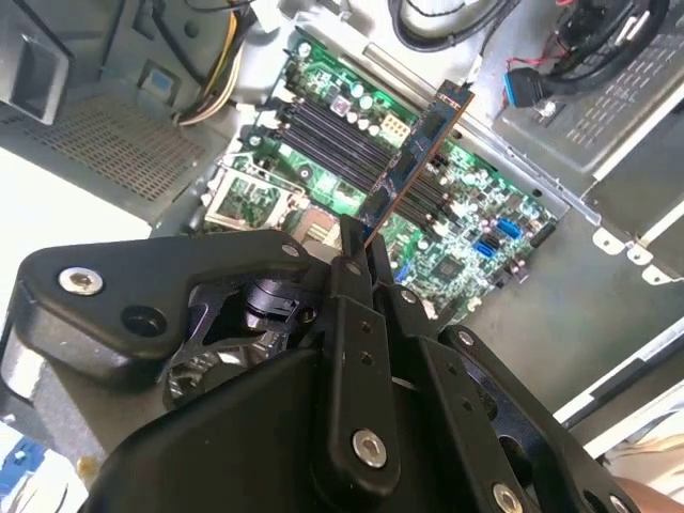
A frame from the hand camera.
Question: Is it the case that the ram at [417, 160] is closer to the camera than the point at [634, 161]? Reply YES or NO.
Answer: YES

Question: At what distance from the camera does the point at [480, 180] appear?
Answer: The picture puts the point at [480, 180] at a depth of 323 millimetres.

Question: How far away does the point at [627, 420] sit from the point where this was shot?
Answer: The distance between the lens and the point at [627, 420] is 226 millimetres.

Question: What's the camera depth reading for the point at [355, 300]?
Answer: In camera coordinates, the point at [355, 300] has a depth of 104 millimetres.

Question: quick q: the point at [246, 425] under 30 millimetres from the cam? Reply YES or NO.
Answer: NO

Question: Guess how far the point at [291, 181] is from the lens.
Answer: The range from the camera to the point at [291, 181] is 325 millimetres.

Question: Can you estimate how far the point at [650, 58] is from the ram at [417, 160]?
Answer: From the ram at [417, 160] to the point at [650, 58] it is 144 millimetres.

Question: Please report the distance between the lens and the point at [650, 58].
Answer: Looking through the camera, the point at [650, 58] is about 196 millimetres away.

